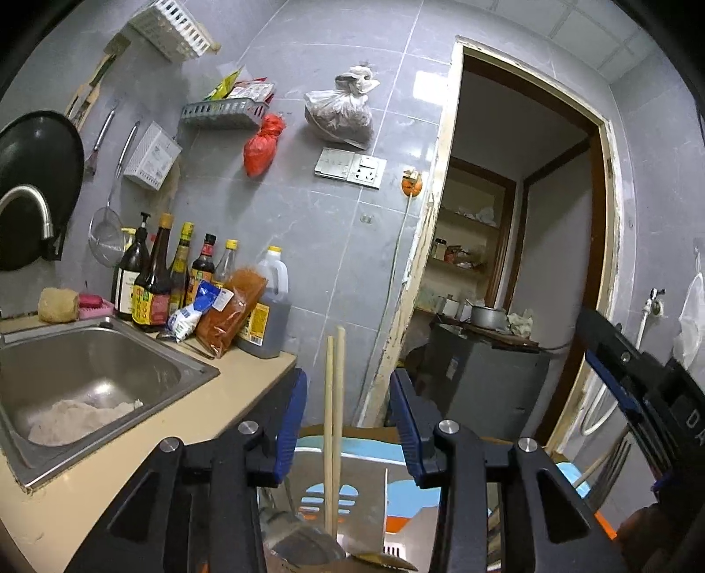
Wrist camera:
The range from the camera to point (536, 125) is 1.046 metres.
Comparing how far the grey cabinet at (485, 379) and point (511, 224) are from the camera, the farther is point (511, 224).
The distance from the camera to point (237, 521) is 0.042 metres.
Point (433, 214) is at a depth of 0.657 metres.
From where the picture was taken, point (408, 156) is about 0.625 metres away.
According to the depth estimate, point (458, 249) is 1.921 metres from the camera.
